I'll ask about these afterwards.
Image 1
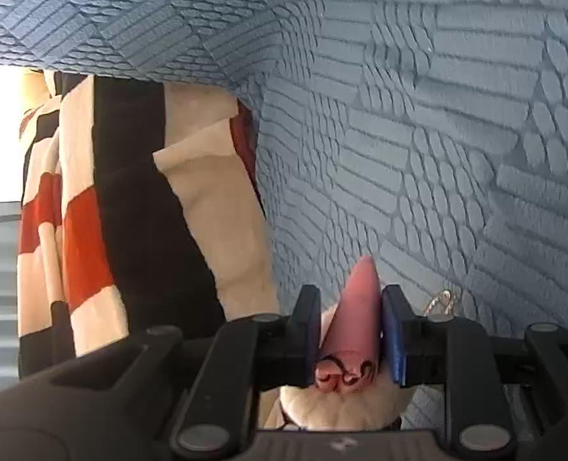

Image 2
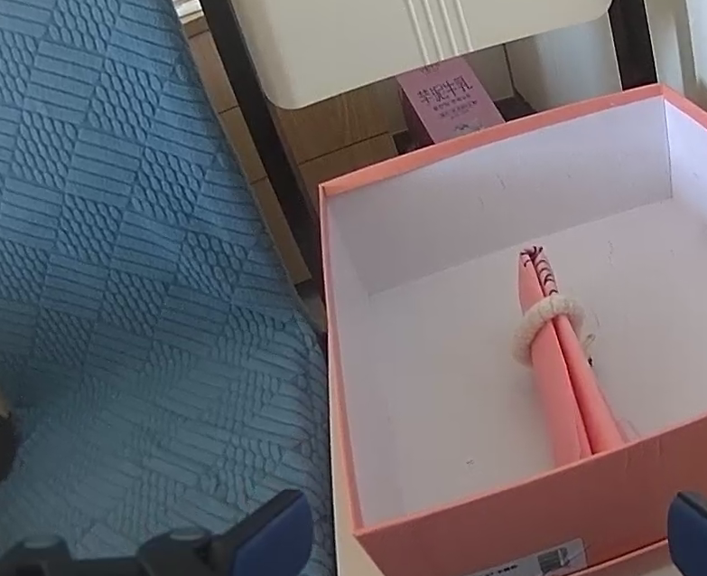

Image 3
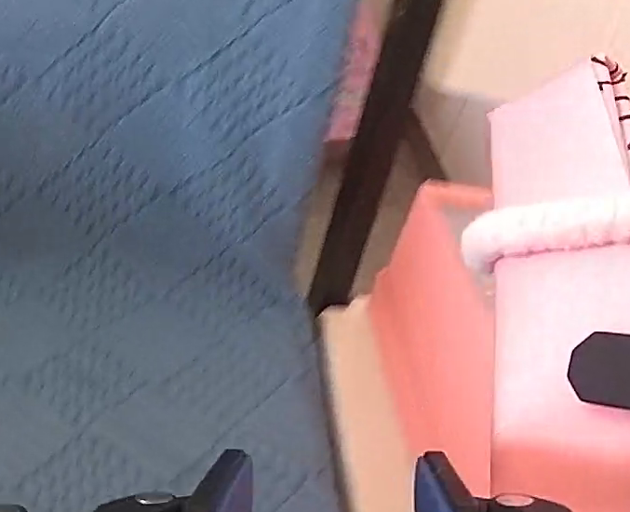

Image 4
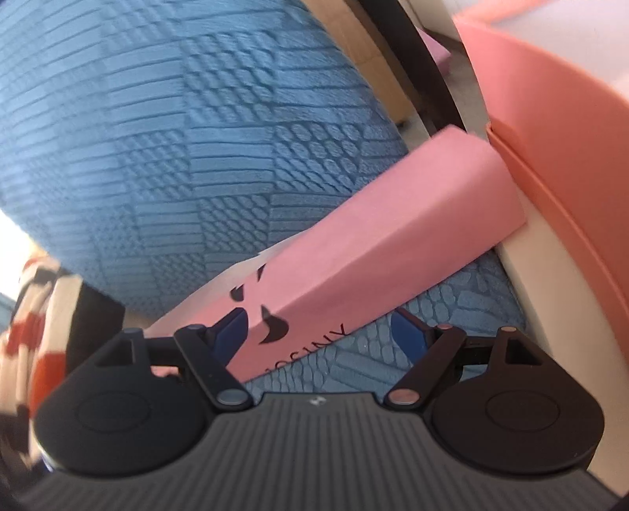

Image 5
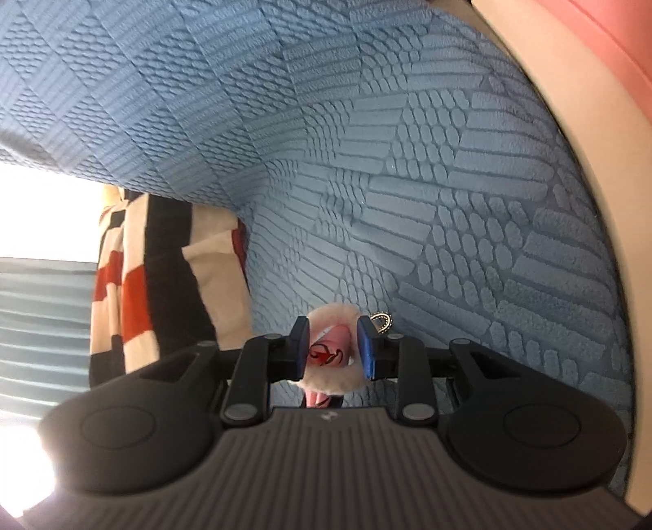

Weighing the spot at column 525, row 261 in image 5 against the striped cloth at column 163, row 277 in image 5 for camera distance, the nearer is the spot at column 525, row 261 in image 5.
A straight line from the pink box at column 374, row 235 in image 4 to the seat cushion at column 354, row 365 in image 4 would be 85 millimeters long.
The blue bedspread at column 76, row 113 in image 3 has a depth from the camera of 457 millimeters.
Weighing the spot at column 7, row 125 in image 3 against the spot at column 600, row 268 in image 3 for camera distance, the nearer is the spot at column 600, row 268 in image 3.
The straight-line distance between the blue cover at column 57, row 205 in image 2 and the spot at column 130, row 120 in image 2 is 107 millimeters.
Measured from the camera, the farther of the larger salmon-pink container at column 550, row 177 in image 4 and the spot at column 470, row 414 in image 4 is the larger salmon-pink container at column 550, row 177 in image 4.
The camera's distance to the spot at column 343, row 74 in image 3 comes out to 478 millimeters.
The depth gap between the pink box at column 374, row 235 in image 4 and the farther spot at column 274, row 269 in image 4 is 36 millimeters.
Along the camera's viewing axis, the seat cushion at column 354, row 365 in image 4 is 174 millimeters out.
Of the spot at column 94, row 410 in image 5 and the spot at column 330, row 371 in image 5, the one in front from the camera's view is the spot at column 94, row 410 in image 5.
